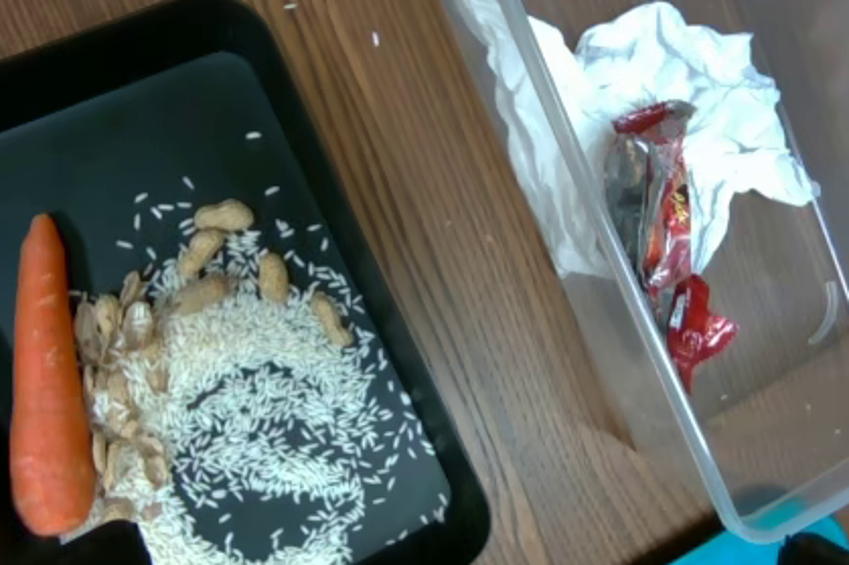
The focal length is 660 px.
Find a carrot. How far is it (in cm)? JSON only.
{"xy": [53, 476], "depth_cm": 26.8}
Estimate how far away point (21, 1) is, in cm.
27.8
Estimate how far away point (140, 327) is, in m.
0.288
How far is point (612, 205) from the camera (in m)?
0.306
